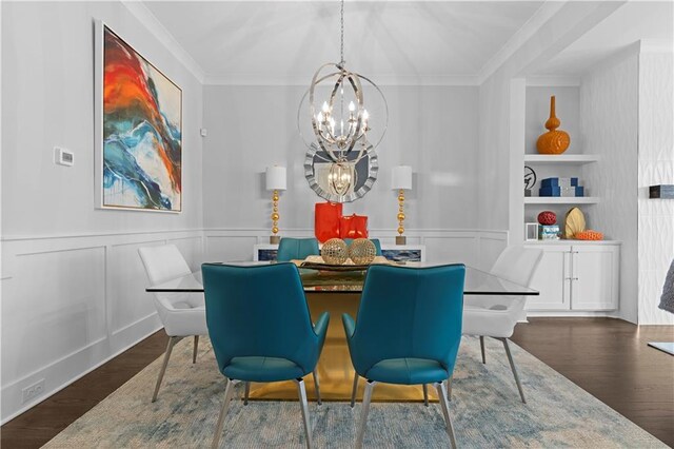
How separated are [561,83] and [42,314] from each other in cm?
568

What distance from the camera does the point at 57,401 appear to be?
2568 mm

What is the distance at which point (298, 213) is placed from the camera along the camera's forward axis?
223 inches

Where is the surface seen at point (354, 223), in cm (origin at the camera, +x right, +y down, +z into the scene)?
(21, -1, 535)

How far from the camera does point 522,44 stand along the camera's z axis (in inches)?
171

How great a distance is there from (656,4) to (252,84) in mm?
4166

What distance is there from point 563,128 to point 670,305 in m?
3.70

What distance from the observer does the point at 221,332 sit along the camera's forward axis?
1903mm

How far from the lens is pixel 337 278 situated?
2.44 meters

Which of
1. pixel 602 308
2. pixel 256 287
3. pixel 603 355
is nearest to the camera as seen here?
pixel 256 287

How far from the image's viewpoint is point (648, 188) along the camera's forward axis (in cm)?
450

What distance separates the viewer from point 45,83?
2.63m

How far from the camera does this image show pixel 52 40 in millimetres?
2688

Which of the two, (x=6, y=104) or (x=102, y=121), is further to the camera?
(x=102, y=121)

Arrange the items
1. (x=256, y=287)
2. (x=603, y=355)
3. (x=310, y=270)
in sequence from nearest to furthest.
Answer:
(x=256, y=287) → (x=310, y=270) → (x=603, y=355)

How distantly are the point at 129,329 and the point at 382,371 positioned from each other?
262 cm

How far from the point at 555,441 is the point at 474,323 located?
2.28ft

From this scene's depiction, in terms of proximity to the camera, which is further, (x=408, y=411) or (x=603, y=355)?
(x=603, y=355)

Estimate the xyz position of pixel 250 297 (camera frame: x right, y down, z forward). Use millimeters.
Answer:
(-349, 294, 1817)

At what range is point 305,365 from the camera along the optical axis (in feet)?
6.31

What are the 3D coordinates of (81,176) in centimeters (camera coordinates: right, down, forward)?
(-169, -32, 300)

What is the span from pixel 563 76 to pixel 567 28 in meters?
2.12

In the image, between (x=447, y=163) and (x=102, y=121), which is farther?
(x=447, y=163)
